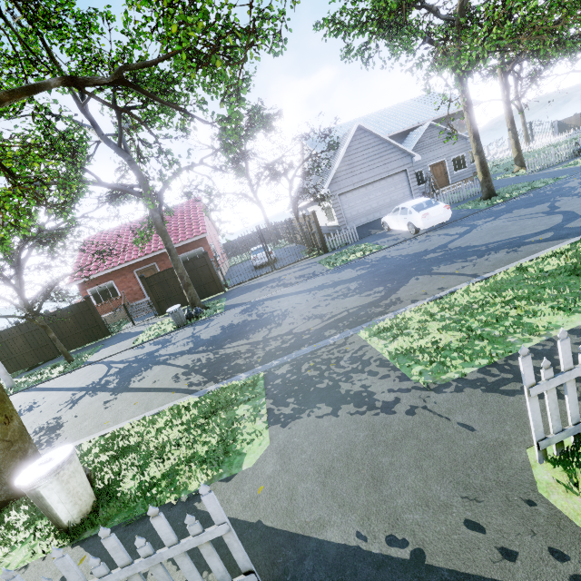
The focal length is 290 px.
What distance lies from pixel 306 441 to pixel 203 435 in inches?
75.7

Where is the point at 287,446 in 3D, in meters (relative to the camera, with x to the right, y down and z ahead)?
(-0.04, 2.15, 4.00)

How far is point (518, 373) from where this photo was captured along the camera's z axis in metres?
3.77

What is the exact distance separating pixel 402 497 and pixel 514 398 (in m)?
1.82

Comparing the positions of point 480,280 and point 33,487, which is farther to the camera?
point 480,280

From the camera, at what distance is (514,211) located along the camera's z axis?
11875mm

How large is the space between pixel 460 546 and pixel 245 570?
69.2 inches

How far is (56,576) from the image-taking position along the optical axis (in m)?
3.36

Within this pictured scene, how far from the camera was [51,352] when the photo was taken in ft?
54.5

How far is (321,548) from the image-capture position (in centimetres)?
266

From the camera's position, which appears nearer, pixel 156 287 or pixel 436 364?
pixel 436 364

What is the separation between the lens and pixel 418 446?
3297mm

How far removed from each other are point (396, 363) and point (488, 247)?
255 inches

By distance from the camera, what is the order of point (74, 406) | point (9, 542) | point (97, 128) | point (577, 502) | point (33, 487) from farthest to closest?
point (97, 128) → point (74, 406) → point (9, 542) → point (33, 487) → point (577, 502)

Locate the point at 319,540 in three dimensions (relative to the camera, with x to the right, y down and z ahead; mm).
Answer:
(269, 2354, 2734)

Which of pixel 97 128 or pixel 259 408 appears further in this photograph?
pixel 97 128

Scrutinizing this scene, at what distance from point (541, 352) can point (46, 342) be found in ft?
70.2

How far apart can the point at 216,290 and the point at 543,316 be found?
15.2 m

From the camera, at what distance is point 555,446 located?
2670 millimetres

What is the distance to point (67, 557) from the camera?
2174 millimetres

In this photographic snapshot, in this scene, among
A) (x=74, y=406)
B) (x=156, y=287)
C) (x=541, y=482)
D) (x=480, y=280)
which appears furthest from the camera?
(x=156, y=287)

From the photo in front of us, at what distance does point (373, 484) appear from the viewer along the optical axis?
306 centimetres

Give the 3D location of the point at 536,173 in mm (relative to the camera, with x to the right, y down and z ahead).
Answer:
(15308, -7272, 18109)
